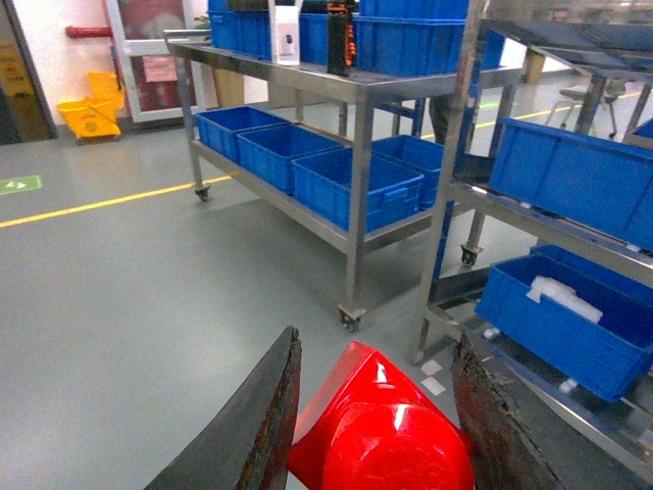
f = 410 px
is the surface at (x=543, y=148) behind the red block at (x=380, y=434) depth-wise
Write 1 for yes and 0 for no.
1
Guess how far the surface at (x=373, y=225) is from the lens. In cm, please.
144.6
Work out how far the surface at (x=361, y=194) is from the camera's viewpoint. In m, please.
1.287
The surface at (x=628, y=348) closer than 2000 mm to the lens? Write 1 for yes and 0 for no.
1
